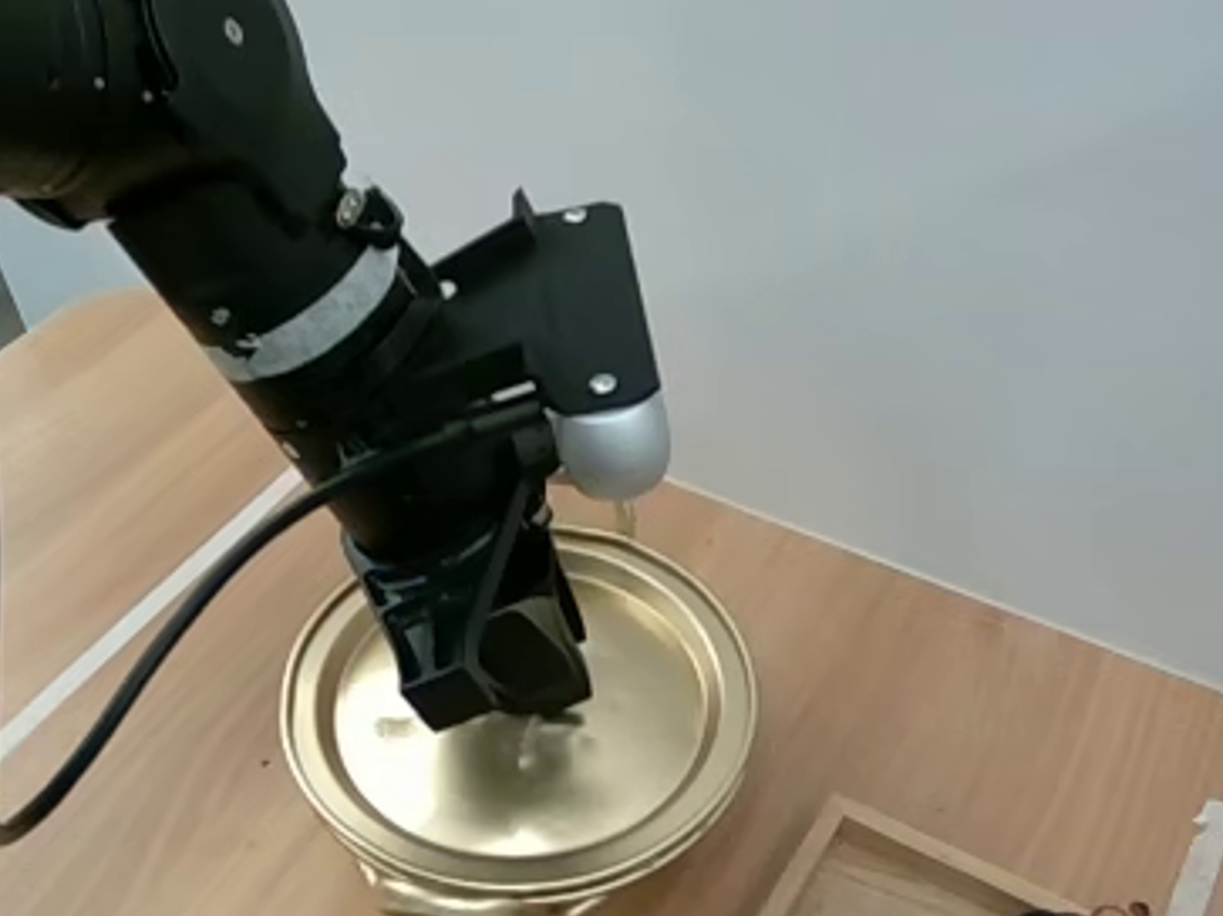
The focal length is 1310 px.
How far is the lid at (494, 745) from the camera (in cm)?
46.2
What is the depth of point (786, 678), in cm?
56.4
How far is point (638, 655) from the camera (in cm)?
48.6
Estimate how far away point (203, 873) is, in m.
0.511
